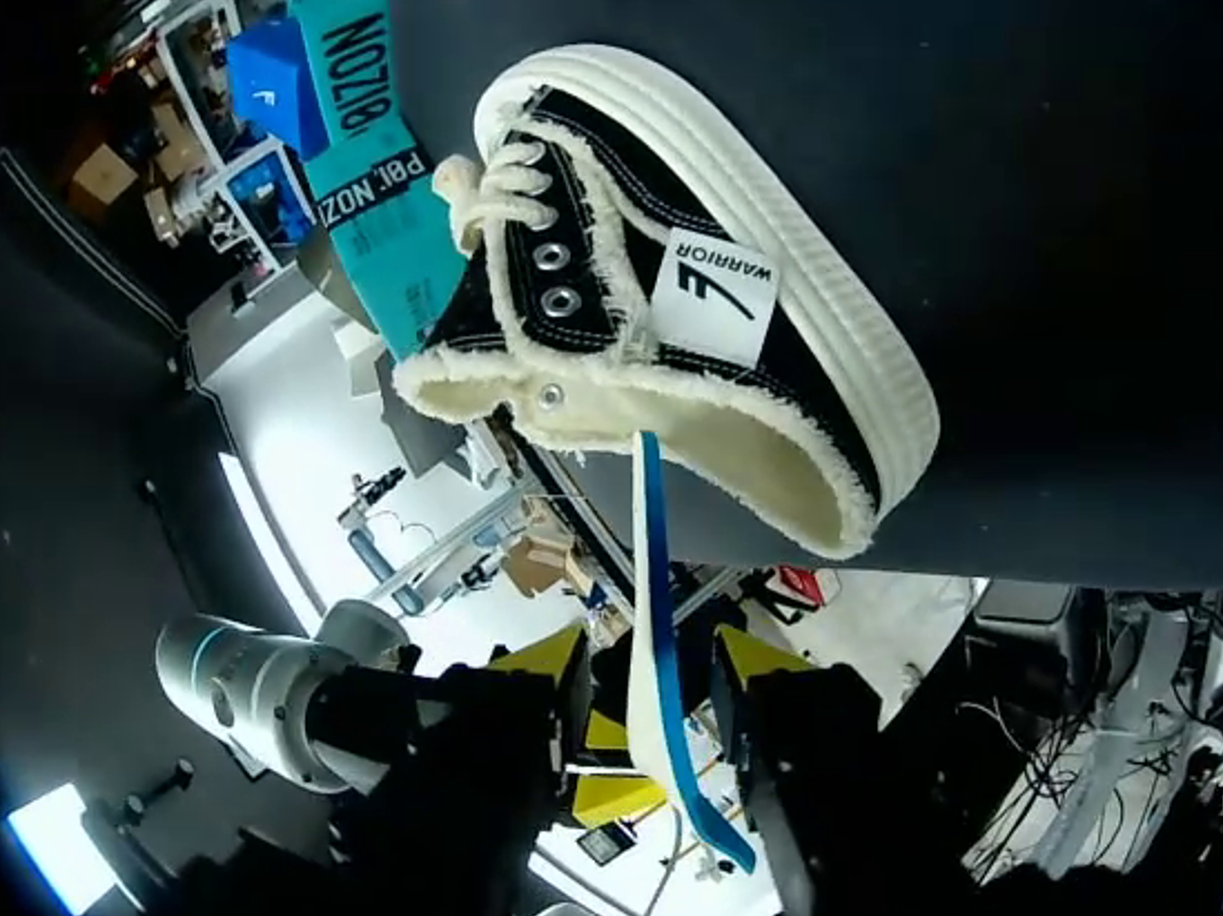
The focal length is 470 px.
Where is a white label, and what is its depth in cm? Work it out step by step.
Location: (713, 297)
Edge pixels: (658, 281), (772, 314)
Span in the image = √((772 - 658)² + (314 - 281)²) = 119 px
Real span ≈ 3.4 cm
Depth = focal length × real span / span in the image = 470 × 3.4 / 119 = 13.4 cm
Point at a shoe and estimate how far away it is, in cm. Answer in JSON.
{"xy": [649, 286], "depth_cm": 13.2}
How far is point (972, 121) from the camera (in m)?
0.073
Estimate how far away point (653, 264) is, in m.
0.134
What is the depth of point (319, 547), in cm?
269.4
